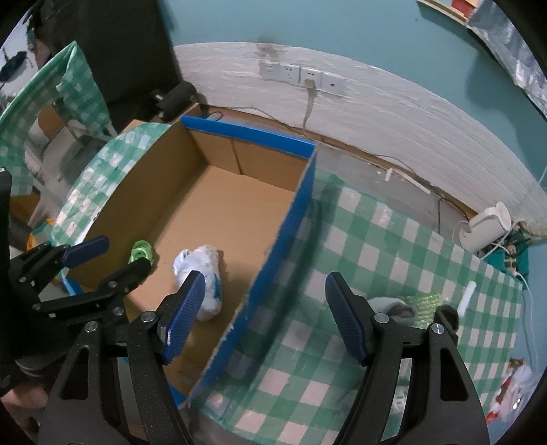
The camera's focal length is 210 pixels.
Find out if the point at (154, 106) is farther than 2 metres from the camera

nope

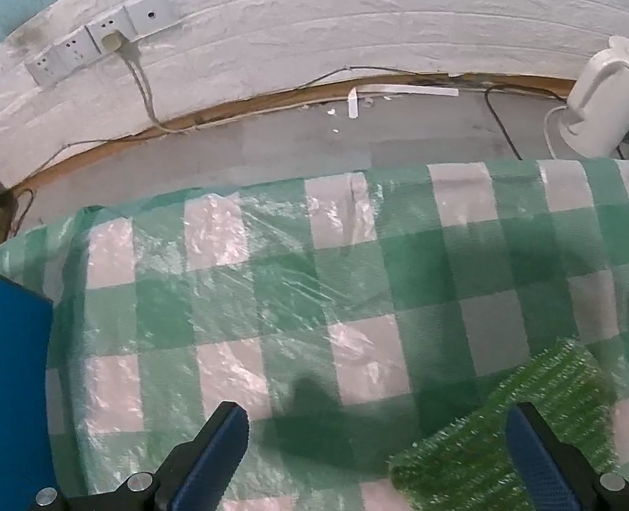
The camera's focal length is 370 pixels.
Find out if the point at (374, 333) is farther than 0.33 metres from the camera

nope

